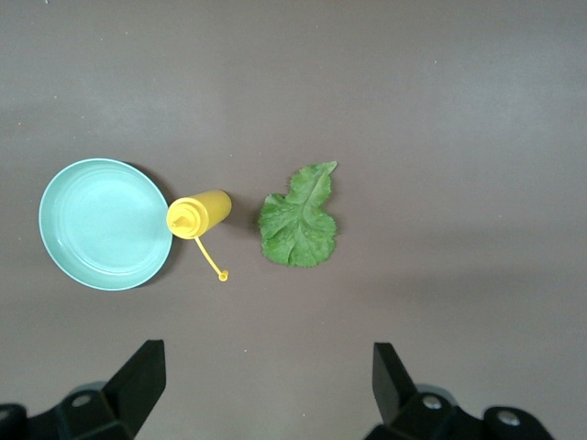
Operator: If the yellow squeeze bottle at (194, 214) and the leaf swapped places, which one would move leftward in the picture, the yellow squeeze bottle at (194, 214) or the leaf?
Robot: The leaf.
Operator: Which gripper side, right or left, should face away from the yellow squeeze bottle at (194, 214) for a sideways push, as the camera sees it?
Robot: Right.
